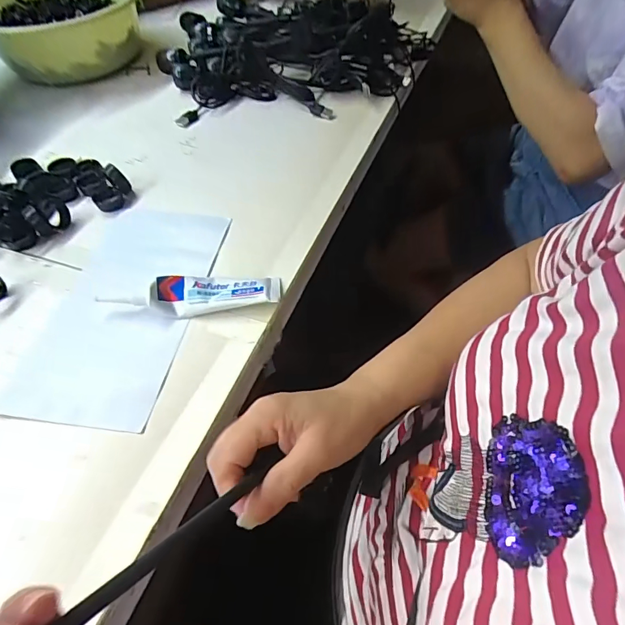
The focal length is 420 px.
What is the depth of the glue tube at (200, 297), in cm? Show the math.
Edges: (95, 298), (281, 298)
Actual size ~ 16.1 cm
Size in the image = 281 - 95 = 186 px
Depth = focal length * actual size / size in the image = 420 * 16.1 / 186 = 36.4 cm
